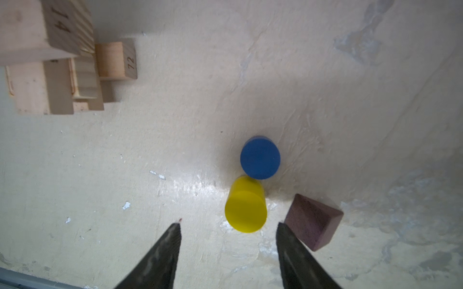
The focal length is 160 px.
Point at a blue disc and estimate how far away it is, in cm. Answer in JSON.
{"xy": [259, 159], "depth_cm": 12.2}
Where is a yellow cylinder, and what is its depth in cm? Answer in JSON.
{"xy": [245, 206], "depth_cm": 11.4}
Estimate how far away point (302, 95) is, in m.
0.126
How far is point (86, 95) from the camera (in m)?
0.112
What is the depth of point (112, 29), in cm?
14.2
